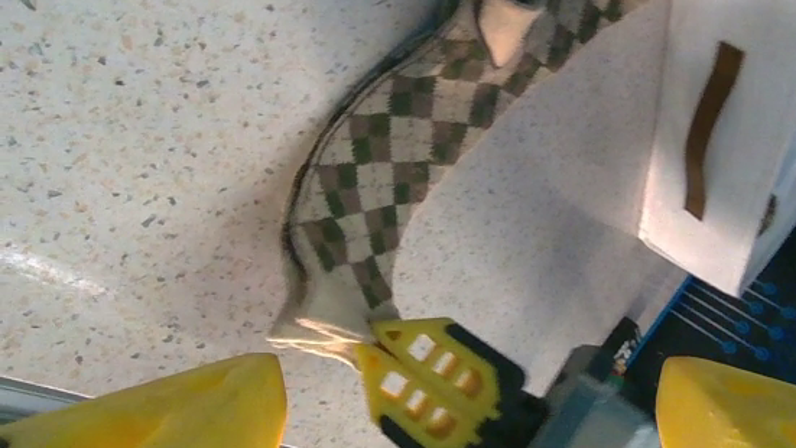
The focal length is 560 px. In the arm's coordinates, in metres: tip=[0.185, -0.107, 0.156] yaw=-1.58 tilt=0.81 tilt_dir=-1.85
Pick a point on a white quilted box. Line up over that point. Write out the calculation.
White quilted box: at (780, 93)
Where the gripper would land: (137, 84)
Gap right in the picture: about 0.336 m
Gap up in the picture: about -0.101 m
Picture right, in the arm's axes = (cos(yaw), sin(yaw)) = (cos(-1.58), sin(-1.58)) = (-0.009, -1.000)
Picture up, in the arm's axes = (-sin(yaw), cos(yaw)) = (1.000, -0.009)
Move = gap right * picture right + gap up * picture up = 0.336 * (-0.009, -1.000) + (-0.101) * (1.000, -0.009) = (-0.104, -0.335) m
New position = tip + move = (0.185, -0.107) + (-0.104, -0.335) = (0.081, -0.442) m
Length of the move = sqrt((-0.104)^2 + (-0.335)^2) = 0.351 m
Lined up already (within 0.02 m)? 0.351 >= 0.02, so no
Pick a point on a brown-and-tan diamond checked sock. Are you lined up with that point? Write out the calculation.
Brown-and-tan diamond checked sock: at (477, 109)
Where the gripper would land: (137, 84)
Gap right in the picture: about 0.142 m
Gap up in the picture: about -0.066 m
Picture right, in the arm's axes = (cos(yaw), sin(yaw)) = (cos(-1.58), sin(-1.58)) = (-0.009, -1.000)
Picture up, in the arm's axes = (-sin(yaw), cos(yaw)) = (1.000, -0.009)
Move = gap right * picture right + gap up * picture up = 0.142 * (-0.009, -1.000) + (-0.066) * (1.000, -0.009) = (-0.067, -0.141) m
New position = tip + move = (0.185, -0.107) + (-0.067, -0.141) = (0.118, -0.248) m
Length of the move = sqrt((-0.067)^2 + (-0.141)^2) = 0.156 m
Lined up (within 0.02 m)? 0.156 >= 0.02, so no
